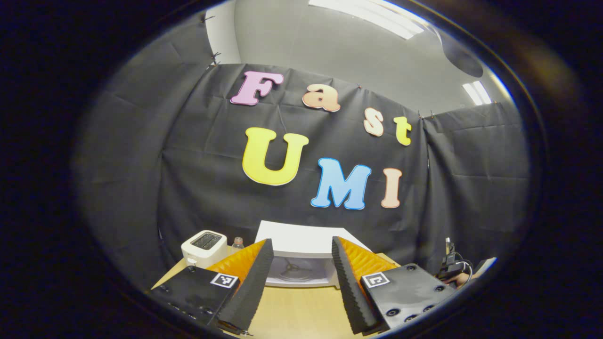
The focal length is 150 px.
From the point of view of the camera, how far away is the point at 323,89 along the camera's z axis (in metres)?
0.915

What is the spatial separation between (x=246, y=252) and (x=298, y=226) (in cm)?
59.2

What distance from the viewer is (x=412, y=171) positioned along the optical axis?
38.52 inches

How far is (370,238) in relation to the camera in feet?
2.767

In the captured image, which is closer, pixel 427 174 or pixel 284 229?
pixel 284 229

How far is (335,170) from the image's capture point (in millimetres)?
865

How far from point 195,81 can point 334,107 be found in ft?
3.319

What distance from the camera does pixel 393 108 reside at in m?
1.031

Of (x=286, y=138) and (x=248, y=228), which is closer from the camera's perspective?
(x=248, y=228)

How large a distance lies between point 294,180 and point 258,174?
0.197 meters

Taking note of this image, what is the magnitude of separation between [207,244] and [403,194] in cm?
122.4

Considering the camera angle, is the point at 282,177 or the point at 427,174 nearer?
the point at 282,177

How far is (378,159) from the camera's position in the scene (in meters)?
0.935

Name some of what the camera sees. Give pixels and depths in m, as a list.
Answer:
- small bottle (238, 242): 0.493 m
- open microwave (301, 254): 0.419 m

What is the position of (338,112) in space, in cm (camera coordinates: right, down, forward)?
(24.1, -45.9, 91.6)

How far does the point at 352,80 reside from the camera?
4.144ft

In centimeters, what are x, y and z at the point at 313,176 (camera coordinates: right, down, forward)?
(6.4, 2.4, 84.2)

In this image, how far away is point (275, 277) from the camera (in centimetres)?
49.9
